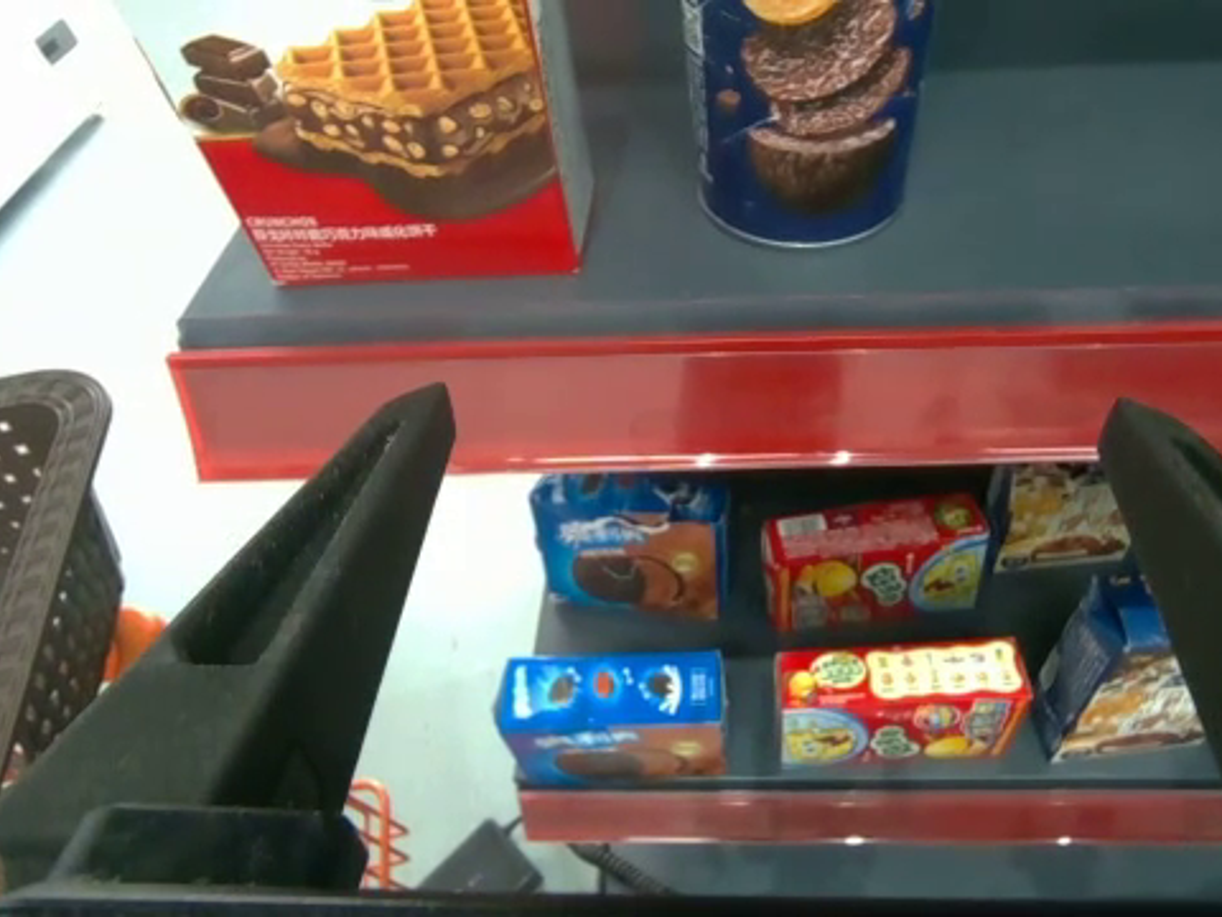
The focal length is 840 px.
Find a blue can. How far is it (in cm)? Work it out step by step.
Location: (815, 115)
Edges: (698, 123), (912, 123)
Size in the image = 912 - 698 = 214 px
Actual size ~ 6.1 cm
Depth = focal length * actual size / size in the image = 840 * 6.1 / 214 = 23.9 cm
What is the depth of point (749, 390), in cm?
24.3
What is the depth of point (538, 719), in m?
0.494
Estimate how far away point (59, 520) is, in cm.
28.2
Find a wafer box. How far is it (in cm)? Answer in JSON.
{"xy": [393, 128], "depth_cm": 22.2}
